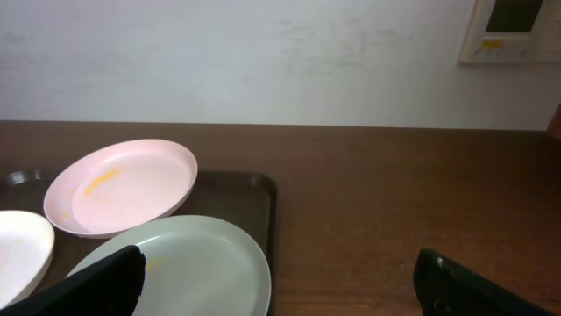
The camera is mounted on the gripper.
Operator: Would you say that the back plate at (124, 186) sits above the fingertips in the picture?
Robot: Yes
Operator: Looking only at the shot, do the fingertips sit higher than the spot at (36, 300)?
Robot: Yes
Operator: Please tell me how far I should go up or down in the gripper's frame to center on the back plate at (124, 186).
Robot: Down by 13.4 centimeters
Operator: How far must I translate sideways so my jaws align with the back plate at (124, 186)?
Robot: Left by 22.1 centimeters
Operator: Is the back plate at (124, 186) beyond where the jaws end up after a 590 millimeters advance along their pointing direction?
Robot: No
